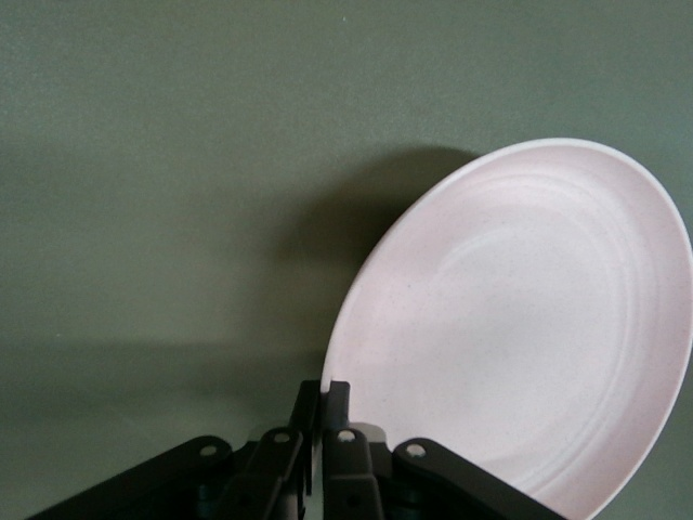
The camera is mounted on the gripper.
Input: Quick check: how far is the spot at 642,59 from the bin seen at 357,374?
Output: bin not visible
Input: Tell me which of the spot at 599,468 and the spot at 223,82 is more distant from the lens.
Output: the spot at 599,468
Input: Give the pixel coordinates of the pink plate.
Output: 520,335
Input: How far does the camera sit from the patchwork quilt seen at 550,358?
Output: not in the image
